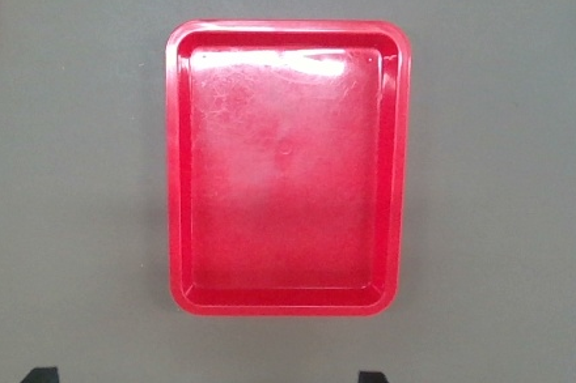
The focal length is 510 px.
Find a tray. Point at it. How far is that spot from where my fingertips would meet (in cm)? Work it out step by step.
Where the fingertips would meet: at (213, 382), depth ≈ 16.4 cm
Tray: at (289, 184), depth ≈ 59.4 cm
Forward = object depth − fingertip depth = 59.4 − 16.4 = 43.0 cm
Right of the fingertips ≈ 6.1 cm
Down from the fingertips ≈ -7.5 cm
Distance = √(forward² + right² + down²) = √(43.0² + 6.1² + (-7.5)²) = 44.1 cm
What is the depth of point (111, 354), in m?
0.633
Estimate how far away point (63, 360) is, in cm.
63.4
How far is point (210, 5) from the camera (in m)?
0.559
